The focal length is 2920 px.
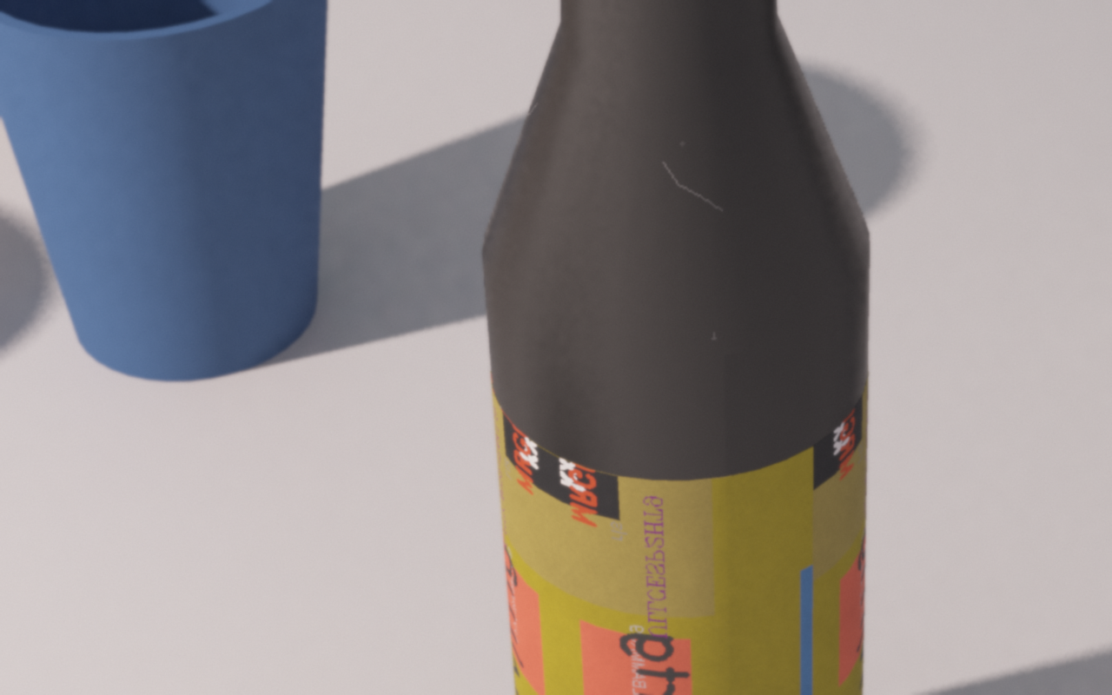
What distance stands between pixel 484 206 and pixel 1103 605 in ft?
0.658

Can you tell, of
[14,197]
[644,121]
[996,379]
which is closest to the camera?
[644,121]

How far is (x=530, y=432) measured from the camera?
44.9 cm

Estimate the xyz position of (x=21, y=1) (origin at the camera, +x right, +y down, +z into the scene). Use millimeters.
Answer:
(-119, -77, 653)

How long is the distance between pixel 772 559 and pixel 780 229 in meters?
0.057

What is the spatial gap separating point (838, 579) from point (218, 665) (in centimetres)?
16.4

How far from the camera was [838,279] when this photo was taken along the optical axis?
435 millimetres

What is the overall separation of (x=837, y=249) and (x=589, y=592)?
69mm

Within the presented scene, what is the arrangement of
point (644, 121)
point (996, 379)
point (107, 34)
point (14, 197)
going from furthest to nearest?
point (14, 197) > point (996, 379) > point (107, 34) > point (644, 121)

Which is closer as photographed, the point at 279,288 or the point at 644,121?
the point at 644,121

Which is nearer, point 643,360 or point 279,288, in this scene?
point 643,360

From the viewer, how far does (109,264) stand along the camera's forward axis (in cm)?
63.9

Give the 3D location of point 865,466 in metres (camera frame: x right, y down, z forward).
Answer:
(0.050, 0.019, 0.469)

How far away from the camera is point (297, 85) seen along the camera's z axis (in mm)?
626

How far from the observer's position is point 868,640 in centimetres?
58.0

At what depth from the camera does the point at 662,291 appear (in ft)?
1.391

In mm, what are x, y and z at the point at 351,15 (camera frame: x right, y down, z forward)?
(-56, -90, 793)

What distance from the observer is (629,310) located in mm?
426

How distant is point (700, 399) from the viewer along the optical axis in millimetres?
431

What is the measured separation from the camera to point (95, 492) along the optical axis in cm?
63.0

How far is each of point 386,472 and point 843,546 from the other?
0.185 meters

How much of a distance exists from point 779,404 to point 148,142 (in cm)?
21.9
